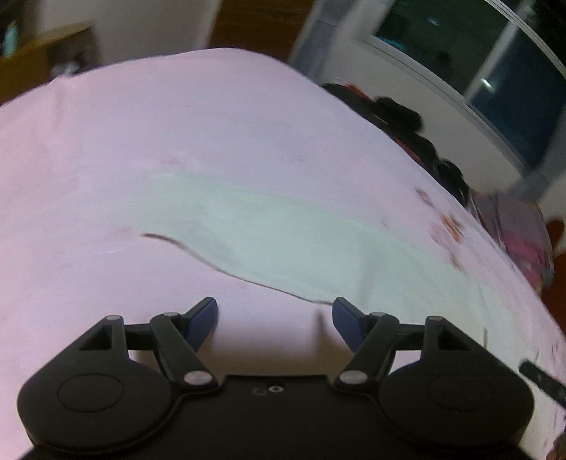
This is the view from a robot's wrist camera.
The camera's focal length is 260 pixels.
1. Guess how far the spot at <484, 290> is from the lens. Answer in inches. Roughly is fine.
12 inches from the camera.
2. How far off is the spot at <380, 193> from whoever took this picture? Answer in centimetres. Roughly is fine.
32 centimetres.
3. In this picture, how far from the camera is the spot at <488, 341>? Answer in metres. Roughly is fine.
Roughly 0.25 metres from the viewpoint.
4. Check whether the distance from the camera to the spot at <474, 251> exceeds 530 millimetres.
No
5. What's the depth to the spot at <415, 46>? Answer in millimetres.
It's about 1259 millimetres away.
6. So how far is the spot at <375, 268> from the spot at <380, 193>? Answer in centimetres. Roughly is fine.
Best guess: 12 centimetres.
